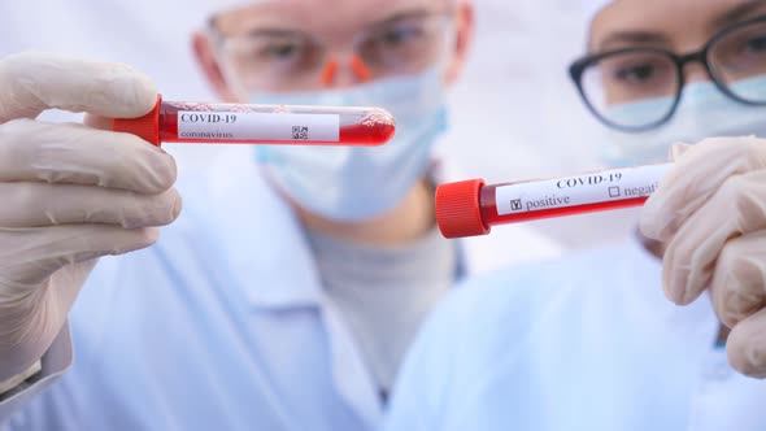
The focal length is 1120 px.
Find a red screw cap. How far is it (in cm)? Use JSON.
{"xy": [460, 209], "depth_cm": 38.6}
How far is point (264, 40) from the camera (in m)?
0.612
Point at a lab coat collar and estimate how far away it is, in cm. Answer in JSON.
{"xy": [264, 239], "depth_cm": 63.1}
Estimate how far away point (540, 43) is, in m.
0.731
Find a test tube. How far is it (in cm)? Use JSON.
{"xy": [260, 125], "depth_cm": 38.7}
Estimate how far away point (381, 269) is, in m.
0.663
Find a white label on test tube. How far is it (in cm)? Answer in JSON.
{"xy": [579, 190], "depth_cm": 37.7}
